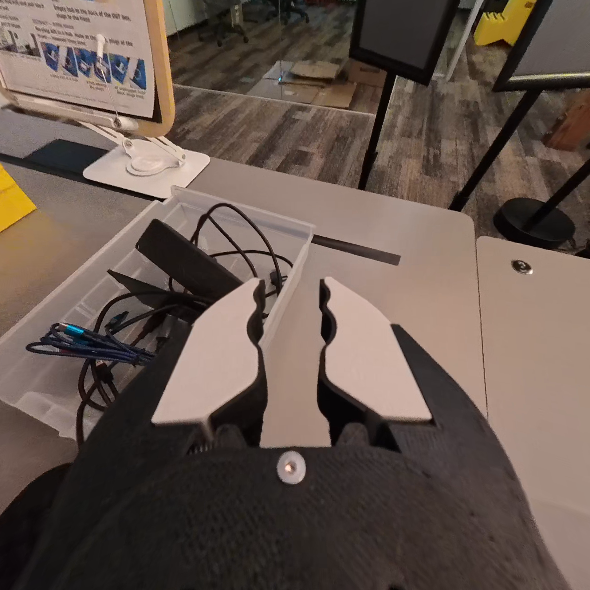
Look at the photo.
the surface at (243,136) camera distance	205.2 centimetres
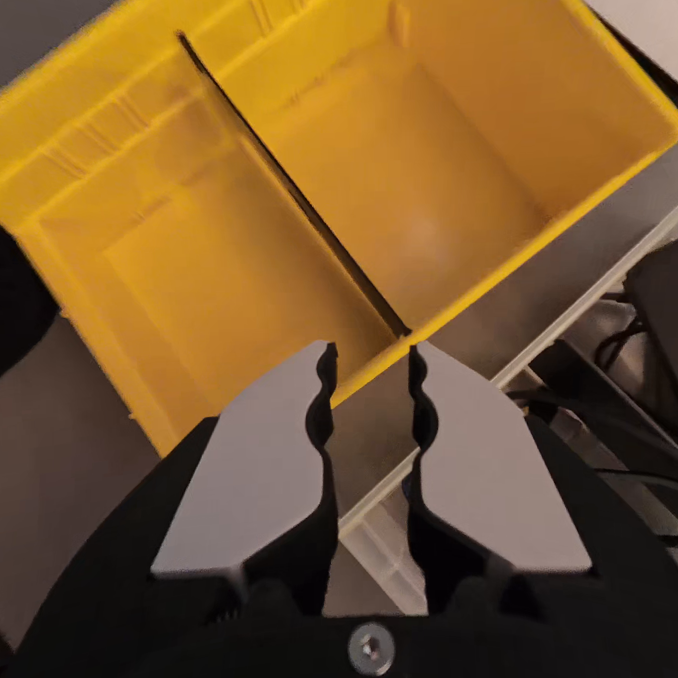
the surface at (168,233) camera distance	30.8 centimetres
